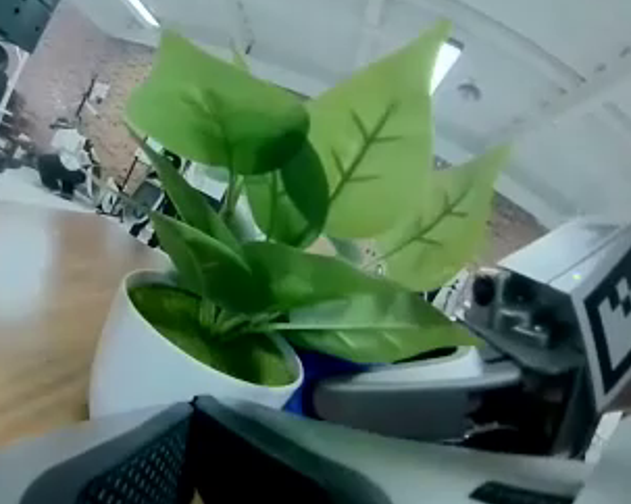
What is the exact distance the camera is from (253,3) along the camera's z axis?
272.4 cm

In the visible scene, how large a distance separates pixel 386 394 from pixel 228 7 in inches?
147.89

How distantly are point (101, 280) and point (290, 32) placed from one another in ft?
12.07

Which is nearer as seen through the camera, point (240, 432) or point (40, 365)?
point (240, 432)

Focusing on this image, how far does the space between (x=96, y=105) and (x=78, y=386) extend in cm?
438.1

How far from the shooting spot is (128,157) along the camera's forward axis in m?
3.21

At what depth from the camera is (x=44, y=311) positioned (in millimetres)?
172

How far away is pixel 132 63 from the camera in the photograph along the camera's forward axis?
3.29m

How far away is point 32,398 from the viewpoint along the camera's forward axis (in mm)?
107

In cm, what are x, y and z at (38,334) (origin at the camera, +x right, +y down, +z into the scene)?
(-17.6, 5.8, 14.8)

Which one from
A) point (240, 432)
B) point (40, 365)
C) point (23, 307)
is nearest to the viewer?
point (240, 432)

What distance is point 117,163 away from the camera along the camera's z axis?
3160 mm

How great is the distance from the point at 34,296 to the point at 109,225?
13.93 inches

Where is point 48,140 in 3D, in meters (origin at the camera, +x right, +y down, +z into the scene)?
(-3.048, -1.414, 2.694)

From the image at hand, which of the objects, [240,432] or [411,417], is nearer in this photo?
[240,432]

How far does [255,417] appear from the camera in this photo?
9.1 centimetres

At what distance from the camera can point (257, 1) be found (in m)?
2.68
